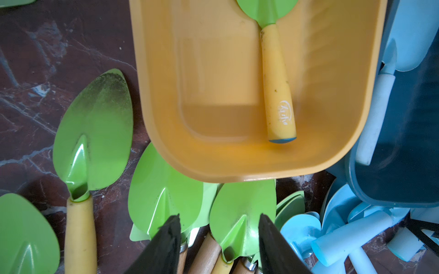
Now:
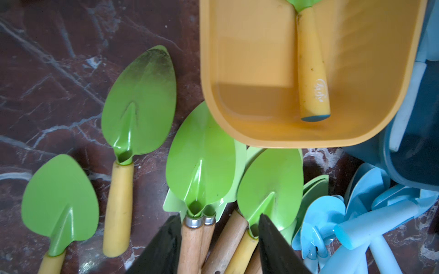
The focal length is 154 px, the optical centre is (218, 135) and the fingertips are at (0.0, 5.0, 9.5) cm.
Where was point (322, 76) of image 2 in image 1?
[287, 97]
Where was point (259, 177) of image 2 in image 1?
[230, 199]
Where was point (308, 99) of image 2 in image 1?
[273, 122]
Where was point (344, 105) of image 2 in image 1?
[313, 123]
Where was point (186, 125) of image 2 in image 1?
[148, 152]
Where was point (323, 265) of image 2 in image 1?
out of view
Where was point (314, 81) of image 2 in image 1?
[278, 103]
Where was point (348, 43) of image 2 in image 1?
[315, 58]
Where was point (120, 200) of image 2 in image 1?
[78, 238]
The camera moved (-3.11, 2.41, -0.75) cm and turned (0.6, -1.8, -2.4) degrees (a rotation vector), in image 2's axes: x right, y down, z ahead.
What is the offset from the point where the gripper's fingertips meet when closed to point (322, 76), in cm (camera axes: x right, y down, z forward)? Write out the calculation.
Same point in image 1: (287, 97)
Lens distortion: small
Corrected for the turn = (287, 97) rotated by (-0.6, 1.8, 2.4) degrees = (294, 101)
Disparity in x = 294 - 322 = -28 px
Pixels from centre = 294 - 218 = 76 px
Depth = (focal length × move right - pixels from centre × move ahead) / disparity = (154 × (-3.11) - 76 × (-0.75)) / (-28) = (-478.94 - (-57)) / (-28) = -421.94 / (-28) = 15.1 cm
Right of the camera ≈ 10.2 cm
Down from the camera ≈ -5.5 cm
From the fingertips = (right, down, depth) - fingertips = (10.2, -5.5, 15.1) - (0.0, 5.0, 9.5) = (10.2, -10.5, 5.6) cm
Between the fingers? no
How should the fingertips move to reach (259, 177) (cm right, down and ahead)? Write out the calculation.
Same point in image 1: (230, 199)
Lens distortion: small
Corrected for the turn = (230, 199) rotated by (-0.6, 1.8, 2.4) degrees = (232, 202)
Disparity in x = 232 - 259 = -27 px
Pixels from centre = 232 - 218 = 14 px
Depth = (focal length × move right - pixels from centre × move ahead) / disparity = (154 × (-3.11) - 14 × (-0.75)) / (-27) = (-478.94 - (-10.5)) / (-27) = -468.44 / (-27) = 17.3 cm
Right of the camera ≈ 4.6 cm
Down from the camera ≈ 4.3 cm
From the fingertips = (right, down, depth) - fingertips = (4.6, 4.3, 17.3) - (0.0, 5.0, 9.5) = (4.6, -0.7, 7.8) cm
Between the fingers? no
